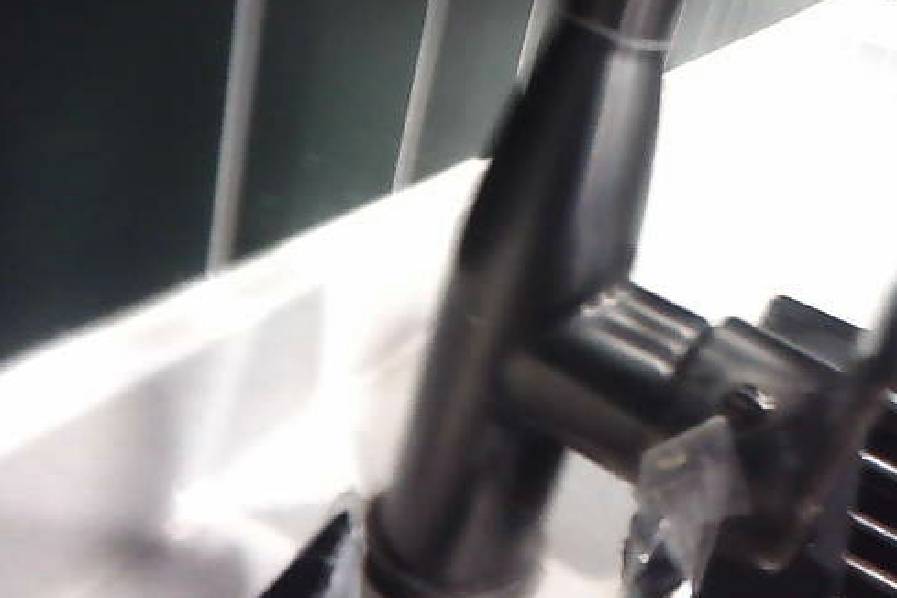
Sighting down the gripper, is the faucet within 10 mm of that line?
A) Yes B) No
B
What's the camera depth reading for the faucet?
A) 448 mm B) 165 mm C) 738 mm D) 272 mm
B
